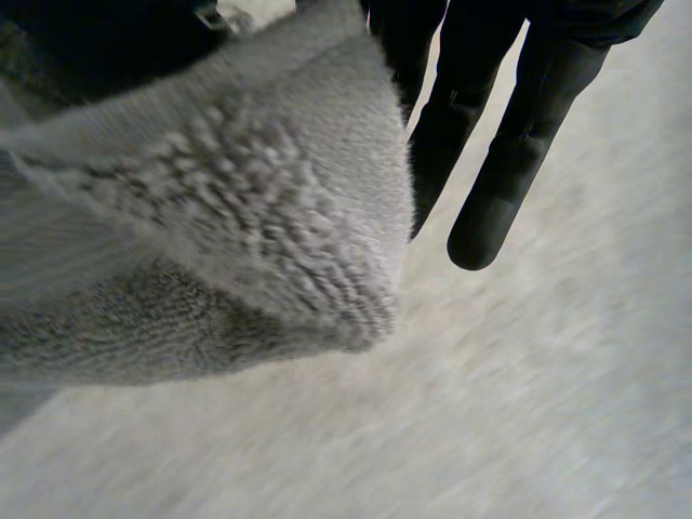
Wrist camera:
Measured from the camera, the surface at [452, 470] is 723 millimetres away.
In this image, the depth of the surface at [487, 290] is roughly 714 millimetres.
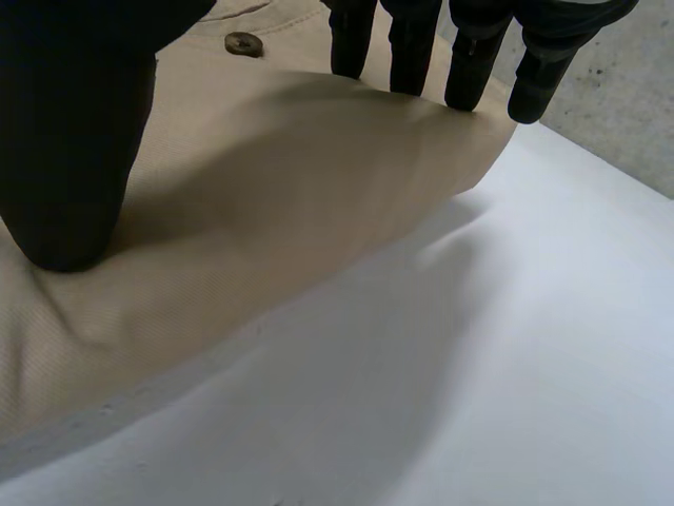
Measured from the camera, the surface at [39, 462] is 82 millimetres away.
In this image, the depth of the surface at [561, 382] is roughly 153 millimetres.
